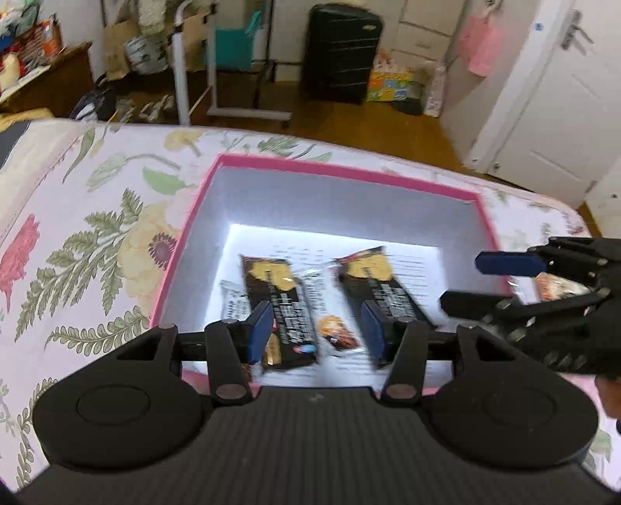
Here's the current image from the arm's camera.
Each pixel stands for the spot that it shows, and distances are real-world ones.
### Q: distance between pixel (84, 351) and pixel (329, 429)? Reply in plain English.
It's about 12.5 inches.

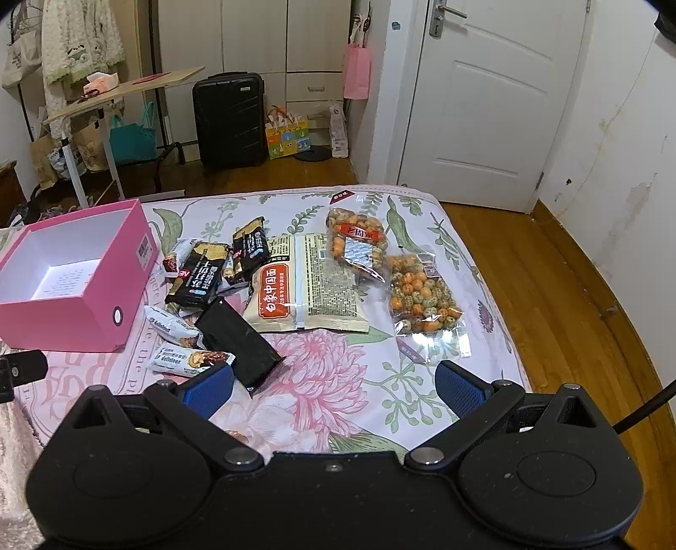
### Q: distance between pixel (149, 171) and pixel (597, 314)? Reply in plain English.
It's about 94.4 inches.

